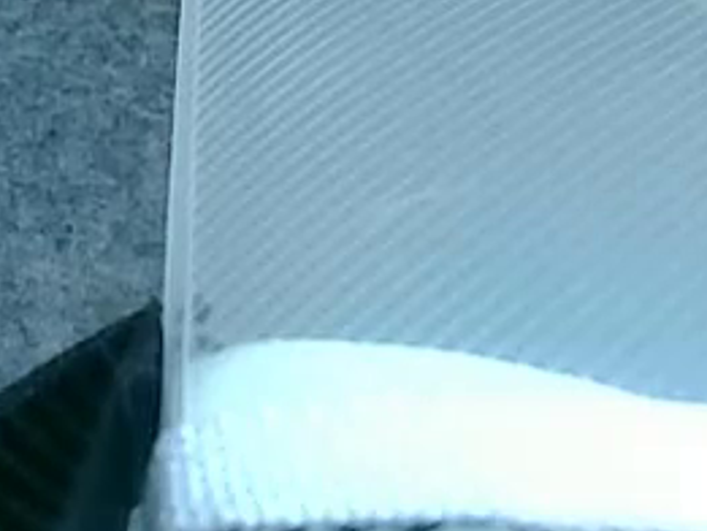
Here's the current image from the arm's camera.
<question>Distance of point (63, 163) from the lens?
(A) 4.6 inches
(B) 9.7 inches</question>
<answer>B</answer>
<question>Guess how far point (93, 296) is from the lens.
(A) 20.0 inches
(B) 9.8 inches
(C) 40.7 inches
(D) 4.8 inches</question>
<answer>B</answer>
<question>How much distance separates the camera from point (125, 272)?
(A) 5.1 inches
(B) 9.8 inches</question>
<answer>B</answer>
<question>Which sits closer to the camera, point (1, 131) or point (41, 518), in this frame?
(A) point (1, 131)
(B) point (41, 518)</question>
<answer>B</answer>
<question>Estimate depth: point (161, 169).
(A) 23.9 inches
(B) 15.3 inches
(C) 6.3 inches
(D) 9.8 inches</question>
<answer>D</answer>
